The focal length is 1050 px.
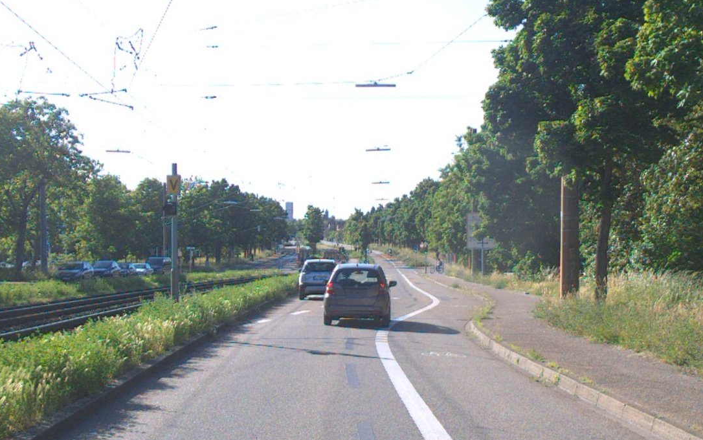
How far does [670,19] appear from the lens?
1399 centimetres

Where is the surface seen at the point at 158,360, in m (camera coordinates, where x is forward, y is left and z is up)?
(15.11, 2.80, -1.95)

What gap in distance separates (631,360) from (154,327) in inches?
283

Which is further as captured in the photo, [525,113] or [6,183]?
[6,183]

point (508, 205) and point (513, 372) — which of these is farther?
point (508, 205)

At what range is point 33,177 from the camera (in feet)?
249

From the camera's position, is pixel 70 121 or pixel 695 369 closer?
pixel 695 369

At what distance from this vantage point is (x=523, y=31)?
81.4ft

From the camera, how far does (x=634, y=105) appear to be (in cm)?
2193

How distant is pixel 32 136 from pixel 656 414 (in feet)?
200

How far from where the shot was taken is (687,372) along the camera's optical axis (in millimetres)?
13641

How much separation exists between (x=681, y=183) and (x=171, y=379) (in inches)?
736

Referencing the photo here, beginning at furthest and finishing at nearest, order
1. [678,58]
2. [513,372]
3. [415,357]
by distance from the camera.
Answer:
1. [415,357]
2. [513,372]
3. [678,58]

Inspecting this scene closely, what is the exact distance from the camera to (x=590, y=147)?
22.2 metres

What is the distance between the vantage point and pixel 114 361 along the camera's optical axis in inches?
468

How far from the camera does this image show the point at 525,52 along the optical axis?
23.9 metres

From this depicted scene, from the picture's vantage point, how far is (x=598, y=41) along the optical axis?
2250cm

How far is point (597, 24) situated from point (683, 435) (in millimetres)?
14979

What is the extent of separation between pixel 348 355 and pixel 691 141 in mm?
13088

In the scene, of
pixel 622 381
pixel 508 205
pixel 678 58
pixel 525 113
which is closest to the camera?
pixel 622 381

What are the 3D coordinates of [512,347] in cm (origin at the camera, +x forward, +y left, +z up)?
(1862, -288, -217)

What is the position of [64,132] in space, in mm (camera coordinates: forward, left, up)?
(74525, 20437, 5905)

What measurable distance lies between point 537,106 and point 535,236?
3182 cm
